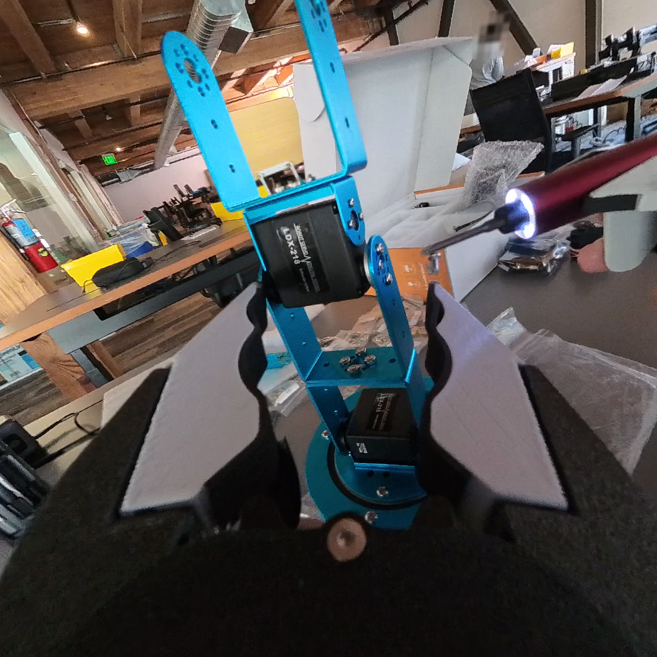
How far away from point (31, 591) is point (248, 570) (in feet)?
0.104

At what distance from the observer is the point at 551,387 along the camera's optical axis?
0.081 m

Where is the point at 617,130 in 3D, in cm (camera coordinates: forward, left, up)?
(385.4, -353.5, 241.8)

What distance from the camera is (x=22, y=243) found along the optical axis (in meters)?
2.147

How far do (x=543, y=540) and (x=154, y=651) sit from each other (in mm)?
56

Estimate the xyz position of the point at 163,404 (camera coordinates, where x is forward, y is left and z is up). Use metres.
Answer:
(0.082, 0.037, -0.017)

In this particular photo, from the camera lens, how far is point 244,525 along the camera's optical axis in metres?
0.059

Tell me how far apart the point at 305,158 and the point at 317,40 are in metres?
0.449

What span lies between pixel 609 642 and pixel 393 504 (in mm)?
152

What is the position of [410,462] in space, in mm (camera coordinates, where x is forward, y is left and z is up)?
(191, -47, -75)

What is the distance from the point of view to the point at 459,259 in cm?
44.9

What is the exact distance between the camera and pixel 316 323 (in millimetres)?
570

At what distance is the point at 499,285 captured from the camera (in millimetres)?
472

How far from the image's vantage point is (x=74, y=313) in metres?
1.119

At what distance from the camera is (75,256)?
13.838ft

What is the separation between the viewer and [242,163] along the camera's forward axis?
0.495 ft
